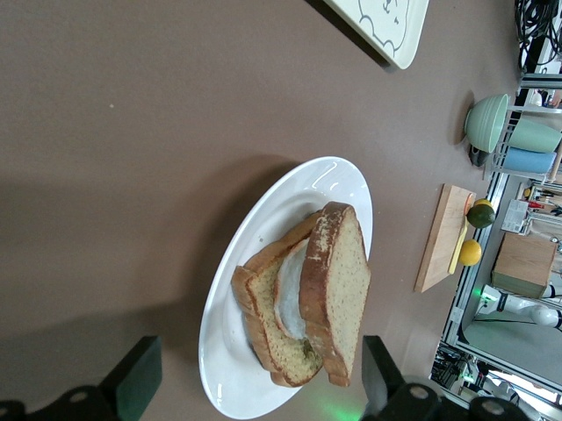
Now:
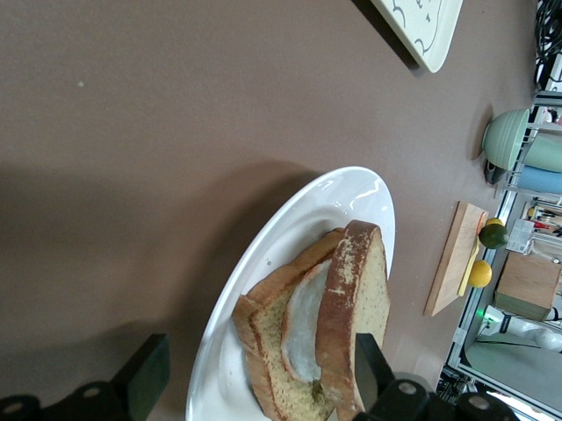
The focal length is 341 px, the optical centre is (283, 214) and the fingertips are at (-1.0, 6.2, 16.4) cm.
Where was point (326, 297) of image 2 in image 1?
[306, 263]
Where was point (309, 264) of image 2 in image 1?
[295, 240]
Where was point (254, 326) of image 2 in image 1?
[250, 290]
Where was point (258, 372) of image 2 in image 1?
[256, 329]
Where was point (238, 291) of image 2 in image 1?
[234, 262]
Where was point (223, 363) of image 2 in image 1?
[226, 324]
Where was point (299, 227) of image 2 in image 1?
[285, 210]
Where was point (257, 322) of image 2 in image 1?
[253, 286]
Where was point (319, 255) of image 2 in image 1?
[303, 232]
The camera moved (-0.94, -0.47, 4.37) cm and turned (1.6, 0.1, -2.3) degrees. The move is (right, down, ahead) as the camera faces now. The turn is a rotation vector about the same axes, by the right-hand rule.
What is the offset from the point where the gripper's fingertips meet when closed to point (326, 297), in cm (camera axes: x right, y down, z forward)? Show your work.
Same point in image 1: (306, 263)
Lens distortion: small
With the camera's turn undone = (306, 263) rotated by (-1.6, -0.1, 2.3) degrees = (303, 274)
Parallax in x = 303 − 326 = -23 px
Pixels from centre = 303 − 283 = 20 px
Depth = (focal length × move right − pixels from centre × move ahead) / parallax = (341 × (-0.94) − 20 × 4.37) / (-23) = (-320.54 − 87.4) / (-23) = -407.94 / (-23) = 17.7 cm
Right of the camera = (x − centre x) × depth / focal length = (326 − 283) × 17.7 / 341 = 2.2 cm
Down from the camera = (y − centre y) × depth / focal length = (297 − 214) × 17.7 / 341 = 4.3 cm
Offset = (right, down, depth) − fingertips = (2.2, 4.3, 17.7) − (-1.0, 6.2, 16.4) = (3.2, -1.9, 1.3) cm
Would the fingertips close on that exact spot? maybe
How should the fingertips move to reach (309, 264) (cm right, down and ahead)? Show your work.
Same point in image 1: (295, 240)
Lens distortion: small
With the camera's turn undone = (295, 240) rotated by (-1.6, -0.1, 2.3) degrees = (293, 250)
Parallax in x = 293 − 309 = -16 px
Pixels from centre = 293 − 283 = 10 px
Depth = (focal length × move right − pixels from centre × move ahead) / parallax = (341 × (-0.94) − 10 × 4.37) / (-16) = (-320.54 − 43.7) / (-16) = -364.24 / (-16) = 22.8 cm
Right of the camera = (x − centre x) × depth / focal length = (309 − 283) × 22.8 / 341 = 1.7 cm
Down from the camera = (y − centre y) × depth / focal length = (264 − 214) × 22.8 / 341 = 3.3 cm
Offset = (right, down, depth) − fingertips = (1.7, 3.3, 22.8) − (-1.0, 6.2, 16.4) = (2.7, -2.9, 6.4) cm
Would the fingertips close on that exact spot? no
